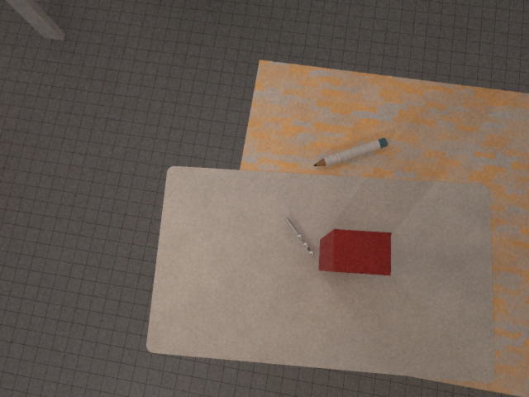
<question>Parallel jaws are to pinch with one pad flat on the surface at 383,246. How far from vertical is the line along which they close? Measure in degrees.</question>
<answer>0</answer>
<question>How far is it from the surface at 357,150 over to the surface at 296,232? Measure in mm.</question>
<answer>183</answer>
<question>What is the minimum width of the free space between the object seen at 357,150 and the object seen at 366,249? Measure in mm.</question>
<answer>132</answer>
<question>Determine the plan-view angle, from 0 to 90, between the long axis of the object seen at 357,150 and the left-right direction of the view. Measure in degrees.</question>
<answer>18</answer>
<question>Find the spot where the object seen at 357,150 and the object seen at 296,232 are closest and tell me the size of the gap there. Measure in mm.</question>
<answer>104</answer>
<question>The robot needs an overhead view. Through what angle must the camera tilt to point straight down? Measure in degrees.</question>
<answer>10</answer>
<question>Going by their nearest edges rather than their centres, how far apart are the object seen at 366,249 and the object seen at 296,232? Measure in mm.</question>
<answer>10</answer>
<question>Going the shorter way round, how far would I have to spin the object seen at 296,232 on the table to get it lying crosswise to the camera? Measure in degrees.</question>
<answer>55</answer>
